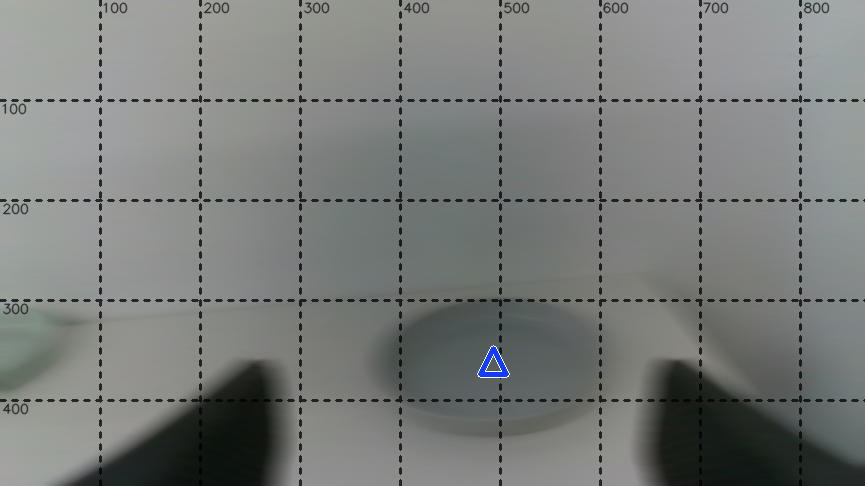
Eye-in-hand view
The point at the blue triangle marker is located 40 centimeters from the end effector's fingertips.
